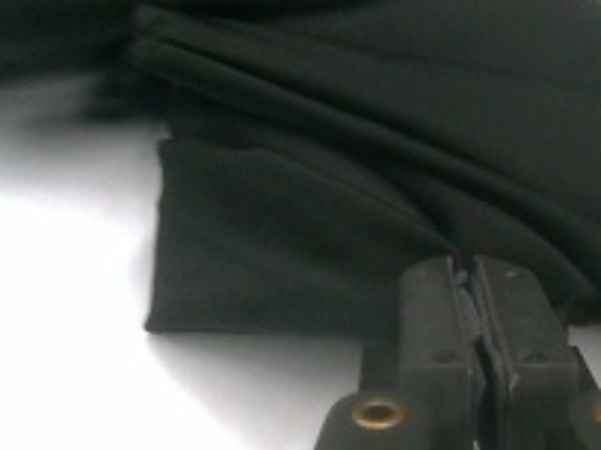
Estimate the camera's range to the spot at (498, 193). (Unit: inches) Estimated at 6 in.
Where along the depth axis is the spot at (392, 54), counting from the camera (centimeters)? 17 cm from the camera.
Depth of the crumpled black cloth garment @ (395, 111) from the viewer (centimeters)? The depth is 15 cm.
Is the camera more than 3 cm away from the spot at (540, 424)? Yes
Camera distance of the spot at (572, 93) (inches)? It's 6 in away.
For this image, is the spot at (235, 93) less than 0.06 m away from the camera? No
